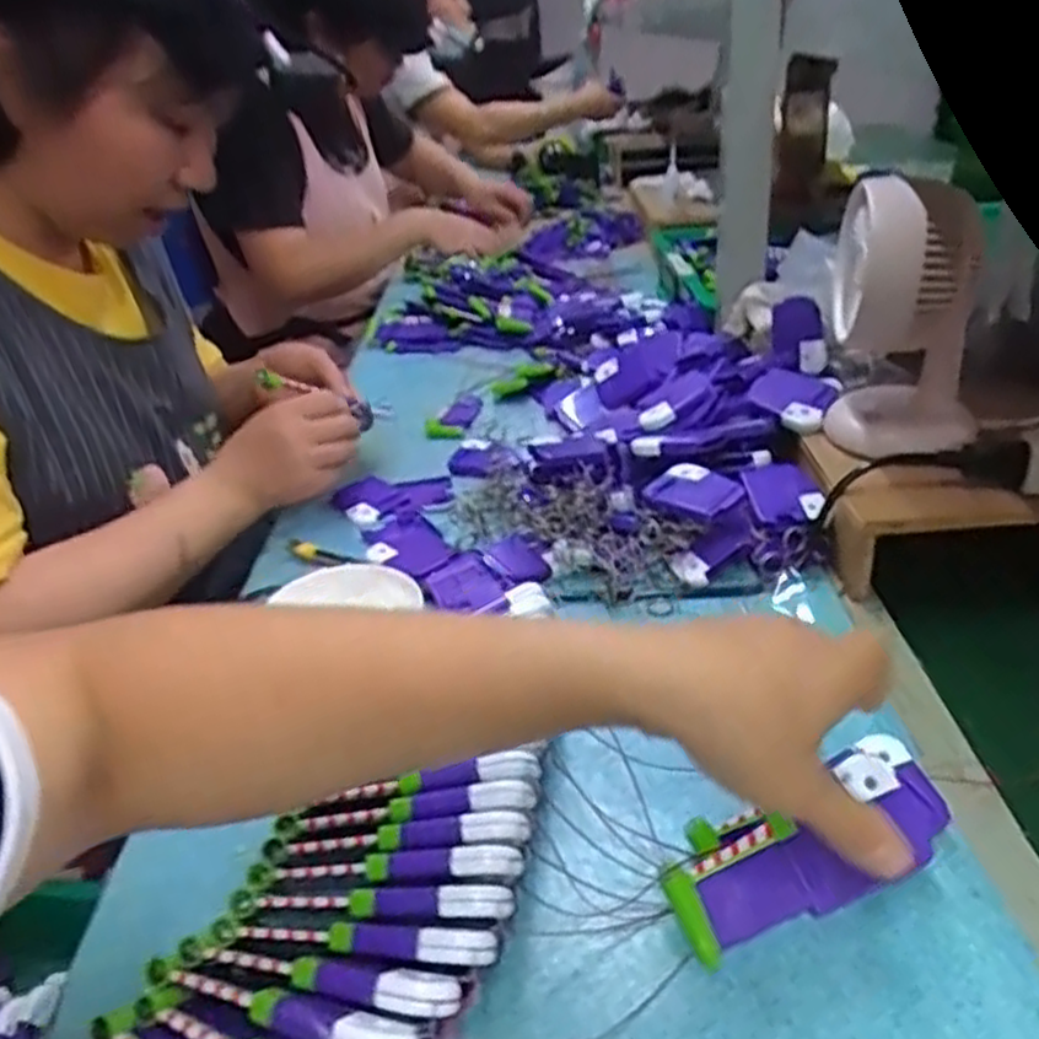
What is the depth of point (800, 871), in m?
0.399
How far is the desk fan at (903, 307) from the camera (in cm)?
62.9
